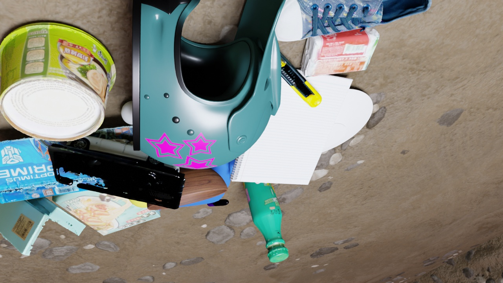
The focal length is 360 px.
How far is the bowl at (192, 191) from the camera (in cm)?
66.4
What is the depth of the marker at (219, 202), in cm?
86.1
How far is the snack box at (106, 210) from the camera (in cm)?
77.3
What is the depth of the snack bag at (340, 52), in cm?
59.5
